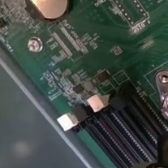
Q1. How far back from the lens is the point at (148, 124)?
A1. Around 17.2 cm.

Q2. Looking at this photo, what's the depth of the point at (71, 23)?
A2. I'd say 16.6 cm.

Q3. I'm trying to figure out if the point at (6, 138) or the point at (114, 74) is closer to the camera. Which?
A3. The point at (114, 74) is closer.

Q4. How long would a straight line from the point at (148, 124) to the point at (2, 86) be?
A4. Somewhere around 8.1 cm.

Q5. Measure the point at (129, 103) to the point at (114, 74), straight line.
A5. That's roughly 1.7 cm.

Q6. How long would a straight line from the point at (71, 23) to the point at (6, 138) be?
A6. Looks like 8.0 cm.

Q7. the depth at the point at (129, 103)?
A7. Somewhere near 16.9 cm.

